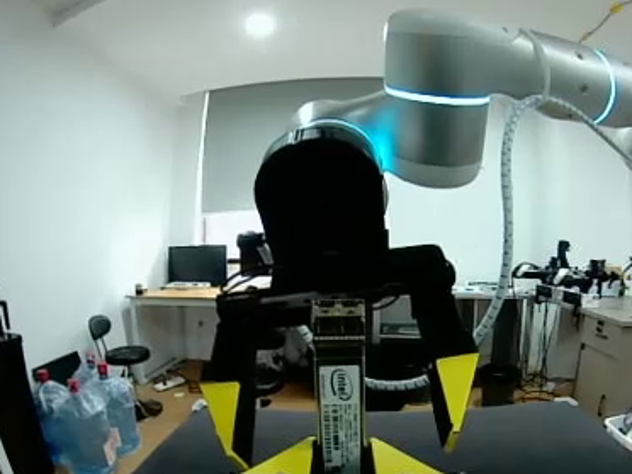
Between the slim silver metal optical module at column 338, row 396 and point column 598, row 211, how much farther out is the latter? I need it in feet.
The depth of point column 598, row 211 minus the depth of the slim silver metal optical module at column 338, row 396 comes out to 7.5 ft.
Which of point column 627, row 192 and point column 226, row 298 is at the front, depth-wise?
Between point column 226, row 298 and point column 627, row 192, the nearer to the camera turns out to be point column 226, row 298.
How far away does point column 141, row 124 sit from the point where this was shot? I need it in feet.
The camera is separated from point column 141, row 124 by 8.8 ft.
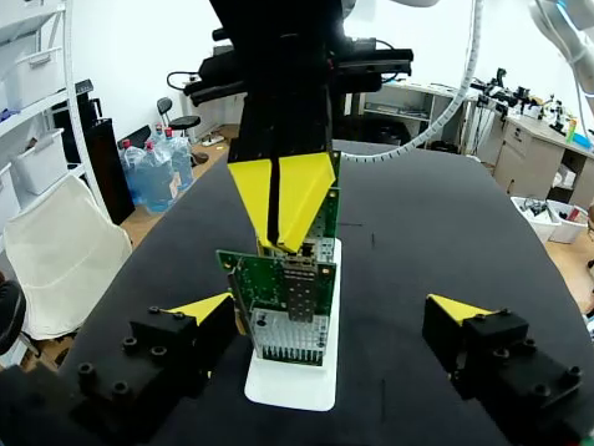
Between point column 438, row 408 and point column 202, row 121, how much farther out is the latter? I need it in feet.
The depth of point column 202, row 121 minus the depth of point column 438, row 408 comes out to 8.8 ft.
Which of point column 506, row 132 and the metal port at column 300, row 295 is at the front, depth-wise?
Between the metal port at column 300, row 295 and point column 506, row 132, the nearer to the camera turns out to be the metal port at column 300, row 295.
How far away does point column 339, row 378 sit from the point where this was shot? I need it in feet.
The camera is separated from point column 339, row 378 by 0.7 ft.
